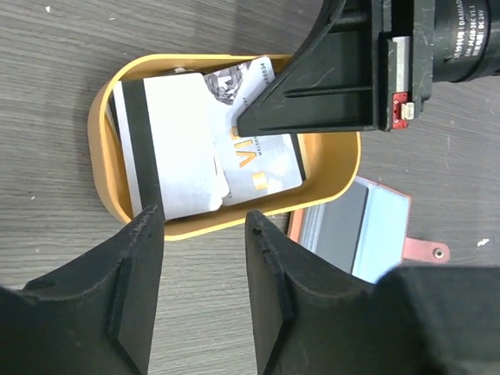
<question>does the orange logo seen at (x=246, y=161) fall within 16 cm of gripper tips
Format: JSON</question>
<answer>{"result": true}</answer>
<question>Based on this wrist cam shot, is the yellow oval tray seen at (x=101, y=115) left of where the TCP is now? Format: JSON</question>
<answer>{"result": true}</answer>
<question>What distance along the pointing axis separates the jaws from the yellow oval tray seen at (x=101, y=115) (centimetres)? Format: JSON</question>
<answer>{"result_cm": 6.6}</answer>
